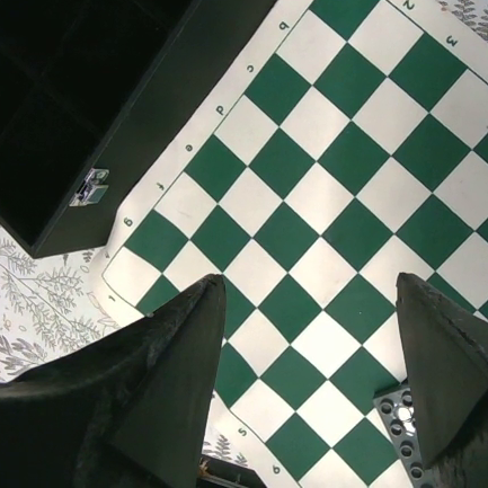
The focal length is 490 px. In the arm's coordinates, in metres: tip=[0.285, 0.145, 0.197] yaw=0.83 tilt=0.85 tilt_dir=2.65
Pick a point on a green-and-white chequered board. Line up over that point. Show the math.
Green-and-white chequered board: pixel (375, 158)
Going straight down, the gripper lands at: (391, 232)
Error right in the image ≈ -0.011 m
Error up in the image ≈ 0.050 m
Image right, in the arm's axes = (cos(yaw), sin(yaw)) = (cos(0.83), sin(0.83)) = (0.675, 0.738)
Image up, in the arm's axes = (-sin(yaw), cos(yaw)) = (-0.738, 0.675)
Move = error right * image right + error up * image up = -0.011 * (0.675, 0.738) + 0.050 * (-0.738, 0.675) = (-0.044, 0.026) m
Goal = tip + move = (0.285, 0.145) + (-0.044, 0.026) = (0.241, 0.171) m
Length of the move = sqrt((-0.044)^2 + 0.026^2) = 0.051 m
Lined up to begin with (within 0.02 m)? 0.051 >= 0.02, so no
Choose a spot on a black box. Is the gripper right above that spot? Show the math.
Black box: pixel (46, 54)
Going straight down, the gripper lands at: (391, 232)
Error right in the image ≈ -0.236 m
Error up in the image ≈ 0.127 m
Image right, in the arm's axes = (cos(yaw), sin(yaw)) = (cos(0.83), sin(0.83)) = (0.675, 0.738)
Image up, in the arm's axes = (-sin(yaw), cos(yaw)) = (-0.738, 0.675)
Move = error right * image right + error up * image up = -0.236 * (0.675, 0.738) + 0.127 * (-0.738, 0.675) = (-0.253, -0.088) m
Goal = tip + move = (0.285, 0.145) + (-0.253, -0.088) = (0.032, 0.057) m
Length of the move = sqrt((-0.253)^2 + (-0.088)^2) = 0.268 m
Lined up (within 0.02 m)? 0.268 >= 0.02, so no
